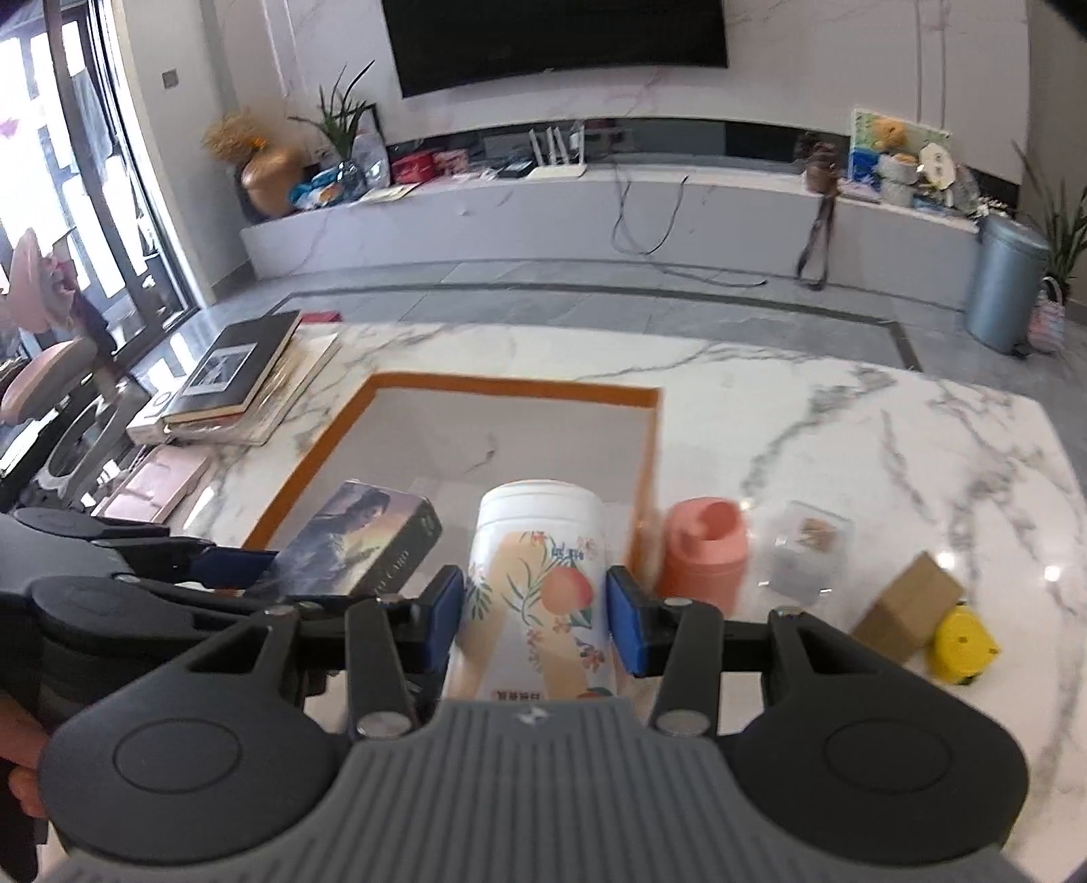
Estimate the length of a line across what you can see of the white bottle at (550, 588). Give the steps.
True size ≈ 3.7 cm
Edge pixels: (468, 591), (604, 587)
Size in pixels = √((604 - 468)² + (591 - 587)²) = 136 px
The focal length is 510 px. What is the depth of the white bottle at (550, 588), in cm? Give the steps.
Distance = focal length · true size / size in pixels = 510 · 3.7 / 136 = 13.9 cm
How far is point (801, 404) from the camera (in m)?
0.45
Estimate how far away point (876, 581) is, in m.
0.30
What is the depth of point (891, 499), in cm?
35.1
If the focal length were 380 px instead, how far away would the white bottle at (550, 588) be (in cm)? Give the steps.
Distance = focal length · true size / size in pixels = 380 · 3.7 / 136 = 10.3 cm
